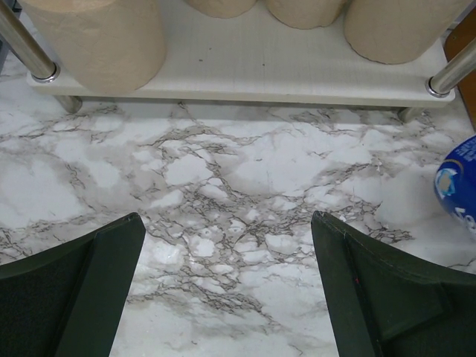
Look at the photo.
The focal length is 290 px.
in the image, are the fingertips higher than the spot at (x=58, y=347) Yep.
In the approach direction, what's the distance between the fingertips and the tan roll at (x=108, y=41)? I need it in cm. The tan roll at (x=108, y=41) is 17.6 cm ahead.
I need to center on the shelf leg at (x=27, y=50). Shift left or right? Left, that's it.
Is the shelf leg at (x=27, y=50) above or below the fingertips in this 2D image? In the 2D image, the shelf leg at (x=27, y=50) is above the fingertips.
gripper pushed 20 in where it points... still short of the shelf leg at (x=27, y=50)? nope
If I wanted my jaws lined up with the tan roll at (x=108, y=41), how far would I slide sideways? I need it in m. About 0.107 m to the left.
